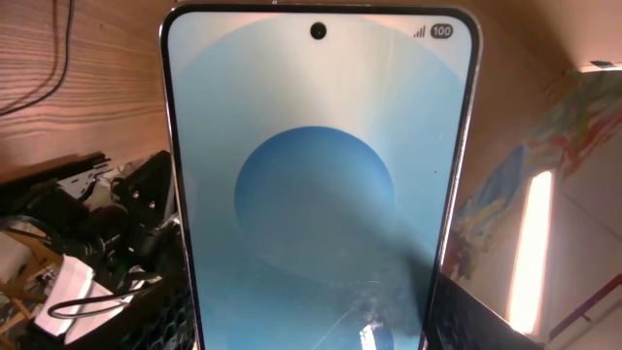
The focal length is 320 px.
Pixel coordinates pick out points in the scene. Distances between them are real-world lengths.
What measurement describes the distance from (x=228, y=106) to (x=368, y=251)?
0.175 feet

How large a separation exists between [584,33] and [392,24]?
86.1 centimetres

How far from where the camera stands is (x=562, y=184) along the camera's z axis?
2066 millimetres

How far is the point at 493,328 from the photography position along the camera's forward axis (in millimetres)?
62

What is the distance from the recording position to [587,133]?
208.7 cm

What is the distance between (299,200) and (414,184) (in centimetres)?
3.0

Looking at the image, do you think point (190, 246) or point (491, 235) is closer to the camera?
point (190, 246)

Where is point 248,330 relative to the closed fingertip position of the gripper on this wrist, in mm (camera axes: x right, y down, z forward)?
(-18, 13, 0)

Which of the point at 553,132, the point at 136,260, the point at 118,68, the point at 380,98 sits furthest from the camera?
the point at 553,132

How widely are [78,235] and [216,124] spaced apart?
483mm

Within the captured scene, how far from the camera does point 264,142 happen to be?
79 millimetres

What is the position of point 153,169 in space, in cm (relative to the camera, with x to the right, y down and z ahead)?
(-16.9, -0.7, 33.5)

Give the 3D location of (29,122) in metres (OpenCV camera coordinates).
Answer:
(-0.358, -0.069, 0.395)

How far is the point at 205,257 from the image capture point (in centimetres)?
8.8

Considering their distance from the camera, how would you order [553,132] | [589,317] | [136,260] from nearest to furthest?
[136,260] → [589,317] → [553,132]

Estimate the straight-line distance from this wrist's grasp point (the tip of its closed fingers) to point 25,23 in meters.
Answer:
0.403

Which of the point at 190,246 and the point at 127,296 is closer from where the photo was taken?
the point at 190,246

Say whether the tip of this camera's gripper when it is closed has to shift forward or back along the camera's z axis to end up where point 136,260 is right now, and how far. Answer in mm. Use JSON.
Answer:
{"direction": "forward", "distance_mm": 346}

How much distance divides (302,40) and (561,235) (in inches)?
98.37

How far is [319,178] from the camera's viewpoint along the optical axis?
82 mm

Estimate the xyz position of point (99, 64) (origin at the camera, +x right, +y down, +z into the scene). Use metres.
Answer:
(-0.296, -0.155, 0.435)

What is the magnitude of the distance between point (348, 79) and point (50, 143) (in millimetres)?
541

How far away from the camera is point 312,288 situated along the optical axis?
0.092m

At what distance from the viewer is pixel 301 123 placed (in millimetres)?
77

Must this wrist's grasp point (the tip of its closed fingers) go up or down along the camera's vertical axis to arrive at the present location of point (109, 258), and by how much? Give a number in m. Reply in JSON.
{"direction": "down", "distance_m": 0.083}

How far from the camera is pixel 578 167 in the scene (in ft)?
6.722

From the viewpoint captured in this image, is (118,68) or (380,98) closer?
(380,98)
